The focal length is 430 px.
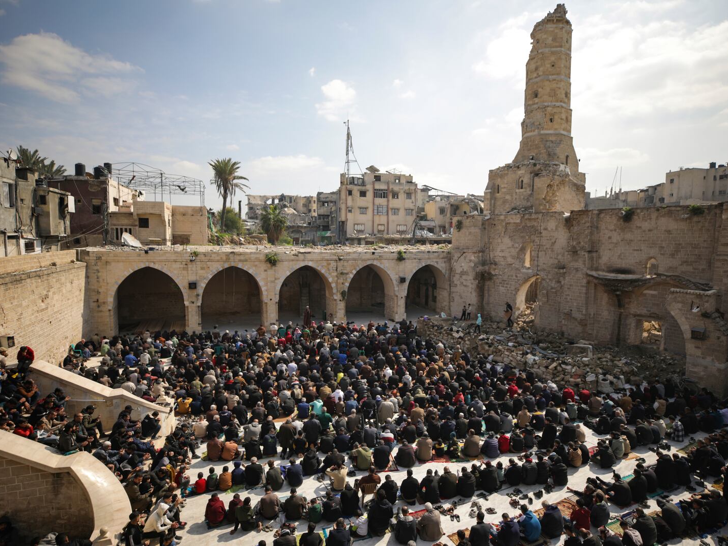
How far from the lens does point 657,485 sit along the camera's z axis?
334 inches

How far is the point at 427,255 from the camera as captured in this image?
25.9 meters

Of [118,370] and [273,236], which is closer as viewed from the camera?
[118,370]

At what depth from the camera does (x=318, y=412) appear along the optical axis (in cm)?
1157

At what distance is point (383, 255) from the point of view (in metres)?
25.1

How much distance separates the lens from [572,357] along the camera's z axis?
16571 millimetres

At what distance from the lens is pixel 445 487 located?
834cm

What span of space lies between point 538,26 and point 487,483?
26.2 m

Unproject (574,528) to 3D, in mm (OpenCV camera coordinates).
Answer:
(3511, 4268, 7024)

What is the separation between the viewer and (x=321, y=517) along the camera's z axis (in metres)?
7.84

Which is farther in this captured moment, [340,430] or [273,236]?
[273,236]

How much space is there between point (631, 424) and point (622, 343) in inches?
302

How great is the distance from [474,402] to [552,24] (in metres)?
23.6

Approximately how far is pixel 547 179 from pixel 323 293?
596 inches

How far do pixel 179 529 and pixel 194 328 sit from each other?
15141mm

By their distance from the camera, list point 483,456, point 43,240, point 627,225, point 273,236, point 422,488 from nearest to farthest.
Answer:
1. point 422,488
2. point 483,456
3. point 627,225
4. point 43,240
5. point 273,236

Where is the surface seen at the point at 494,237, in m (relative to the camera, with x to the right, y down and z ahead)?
(7.37, -1.99, 23.77)

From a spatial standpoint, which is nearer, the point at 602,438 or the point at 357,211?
the point at 602,438

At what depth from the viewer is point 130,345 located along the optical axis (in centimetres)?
1601

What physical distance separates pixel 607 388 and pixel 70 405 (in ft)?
50.2

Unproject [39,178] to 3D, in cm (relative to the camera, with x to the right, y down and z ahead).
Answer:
(-1680, -488, 2254)

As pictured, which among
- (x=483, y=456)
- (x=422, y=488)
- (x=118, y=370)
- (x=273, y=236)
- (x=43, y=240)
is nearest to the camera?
(x=422, y=488)

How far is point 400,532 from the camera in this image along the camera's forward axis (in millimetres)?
7167
